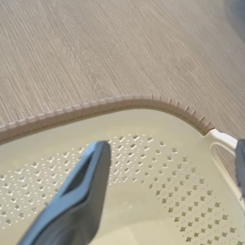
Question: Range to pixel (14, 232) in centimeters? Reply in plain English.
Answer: Along the camera's viewing axis, pixel (14, 232) is 32.5cm out.

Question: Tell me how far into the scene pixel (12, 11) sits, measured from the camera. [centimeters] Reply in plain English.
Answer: The depth of pixel (12, 11) is 48.2cm.

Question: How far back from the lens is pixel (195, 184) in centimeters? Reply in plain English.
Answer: The z-distance from the camera to pixel (195, 184) is 28.6cm.

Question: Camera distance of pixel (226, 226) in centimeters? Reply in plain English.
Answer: The picture puts pixel (226, 226) at a depth of 26.9cm.

